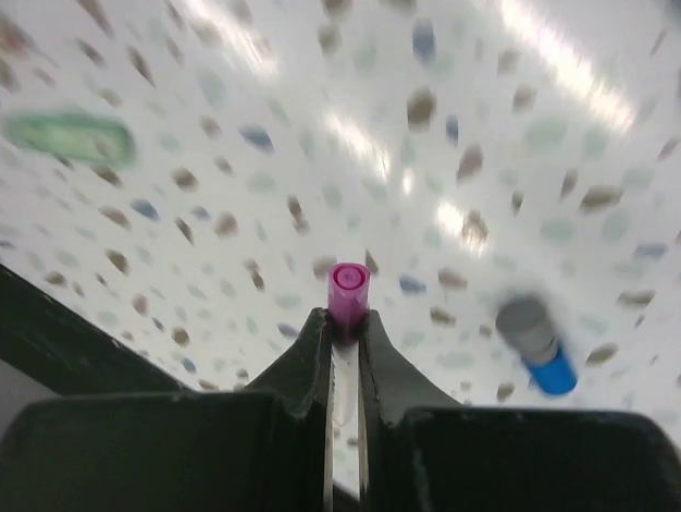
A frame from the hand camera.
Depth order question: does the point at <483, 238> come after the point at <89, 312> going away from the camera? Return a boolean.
False
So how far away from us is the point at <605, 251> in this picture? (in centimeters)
24.9
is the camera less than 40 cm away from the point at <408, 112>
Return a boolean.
True
